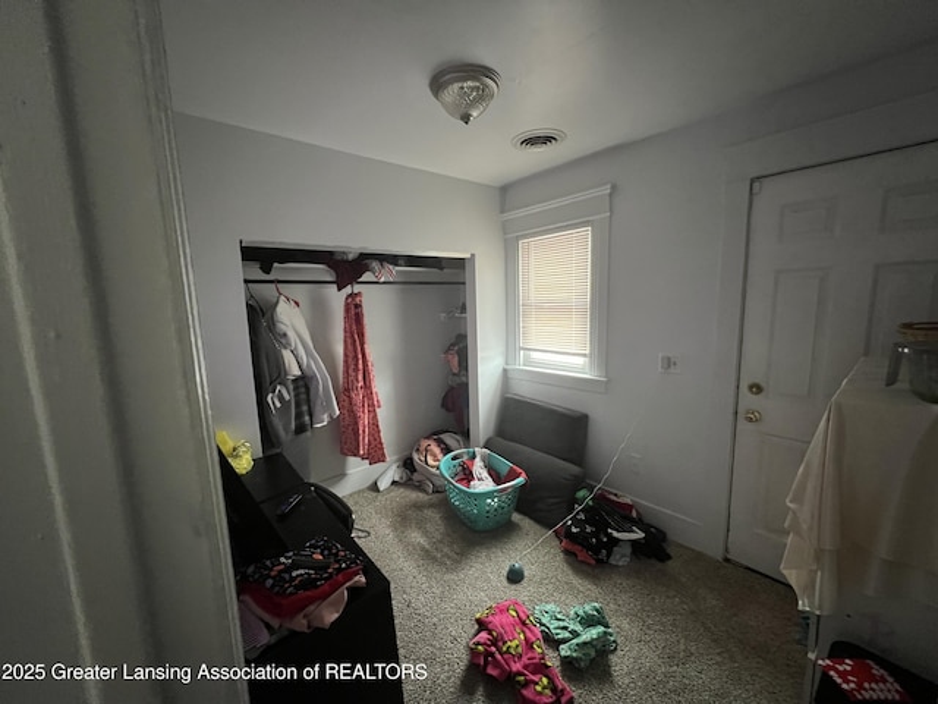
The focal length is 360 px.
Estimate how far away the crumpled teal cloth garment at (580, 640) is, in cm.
158.2
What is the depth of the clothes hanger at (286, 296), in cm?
242.0
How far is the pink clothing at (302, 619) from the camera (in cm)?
90.4
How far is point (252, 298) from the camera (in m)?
2.31
